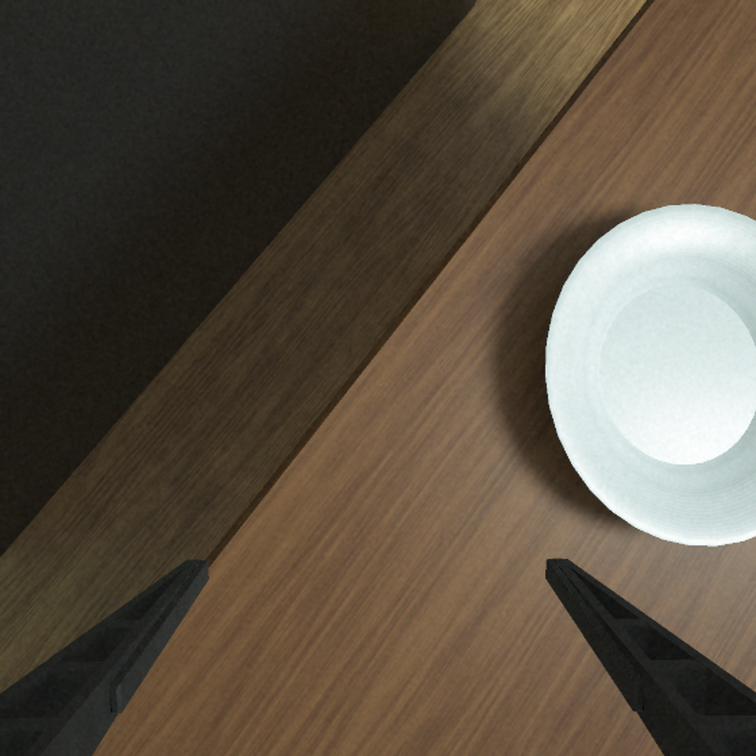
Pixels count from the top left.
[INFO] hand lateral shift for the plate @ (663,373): Right: 128 millimetres.
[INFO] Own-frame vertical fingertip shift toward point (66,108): Up.
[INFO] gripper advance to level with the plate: 104 millimetres.
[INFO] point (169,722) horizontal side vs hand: Left.
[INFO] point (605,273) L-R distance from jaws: Right: 96 millimetres.
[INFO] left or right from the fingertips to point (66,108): Left.
